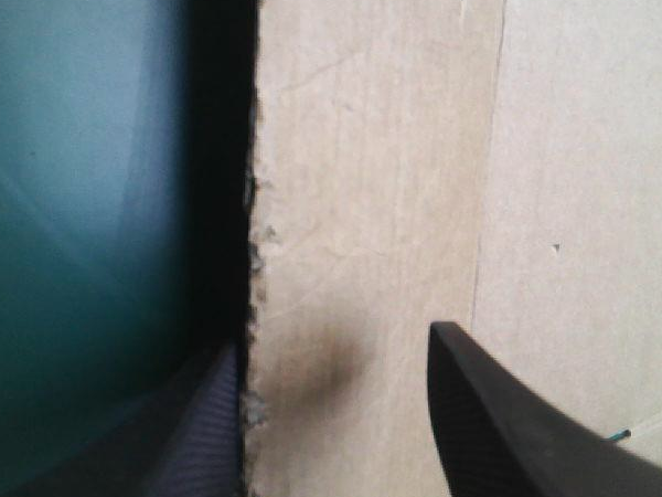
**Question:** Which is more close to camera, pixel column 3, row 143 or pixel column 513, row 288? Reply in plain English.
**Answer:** The closer one is pixel column 3, row 143.

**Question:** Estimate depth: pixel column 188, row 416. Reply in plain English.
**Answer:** Pixel column 188, row 416 sits about 3 inches away.

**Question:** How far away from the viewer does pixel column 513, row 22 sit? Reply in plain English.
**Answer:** Somewhere near 7 inches.

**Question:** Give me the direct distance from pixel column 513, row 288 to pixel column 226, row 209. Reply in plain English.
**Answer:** 4 inches or so.

